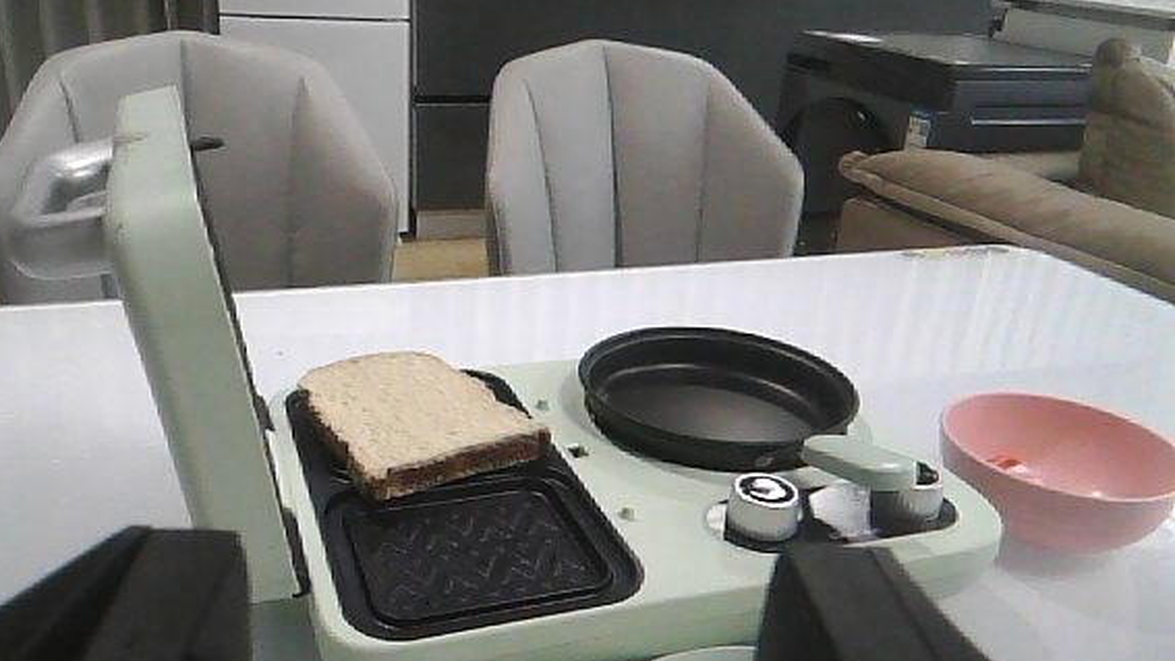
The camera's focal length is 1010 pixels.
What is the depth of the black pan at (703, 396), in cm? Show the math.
Real span ≈ 16.6 cm
Edge pixels: (585, 398), (856, 398)
Span in pixels = 856 - 585 = 271 px
Depth = focal length * real span / span in pixels = 1010 * 16.6 / 271 = 61.9 cm
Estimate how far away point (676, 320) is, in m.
0.913
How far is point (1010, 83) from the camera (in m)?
2.007
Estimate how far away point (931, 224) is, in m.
1.773
